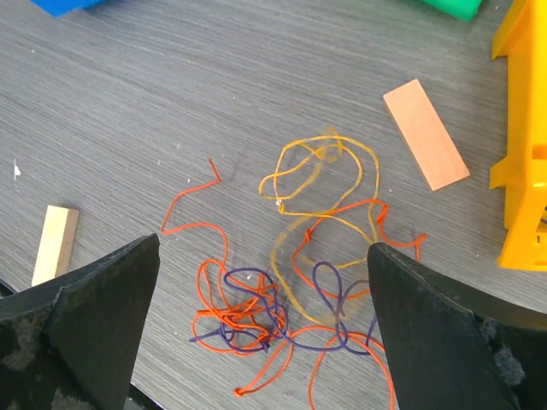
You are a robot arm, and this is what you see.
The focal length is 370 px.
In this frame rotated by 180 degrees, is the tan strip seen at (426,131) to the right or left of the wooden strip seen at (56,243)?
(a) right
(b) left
(b) left
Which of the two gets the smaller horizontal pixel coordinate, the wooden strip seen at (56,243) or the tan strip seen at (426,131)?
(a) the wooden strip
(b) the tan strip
(a) the wooden strip
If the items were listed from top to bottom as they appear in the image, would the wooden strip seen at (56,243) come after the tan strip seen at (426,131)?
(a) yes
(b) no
(a) yes
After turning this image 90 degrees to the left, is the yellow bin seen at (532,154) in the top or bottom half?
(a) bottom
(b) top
(b) top
